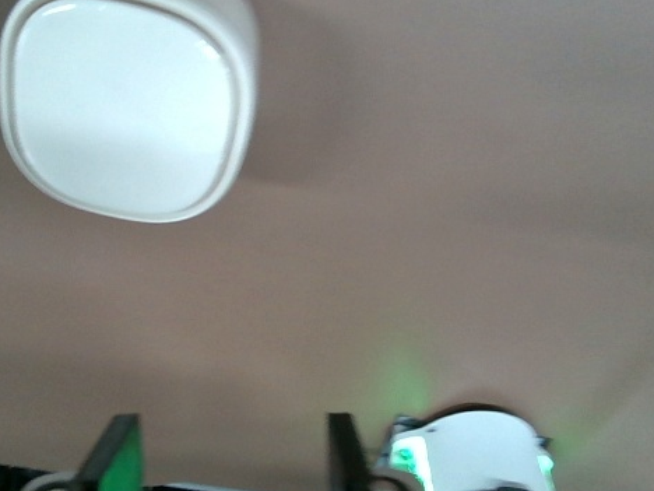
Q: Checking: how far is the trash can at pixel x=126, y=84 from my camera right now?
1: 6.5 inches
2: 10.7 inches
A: 2: 10.7 inches
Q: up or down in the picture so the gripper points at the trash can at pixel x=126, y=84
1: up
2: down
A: 1: up
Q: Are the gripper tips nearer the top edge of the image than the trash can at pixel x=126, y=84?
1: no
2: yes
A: 1: no
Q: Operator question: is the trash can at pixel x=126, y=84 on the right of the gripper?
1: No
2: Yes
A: 1: No
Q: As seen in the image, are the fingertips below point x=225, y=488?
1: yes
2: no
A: 2: no
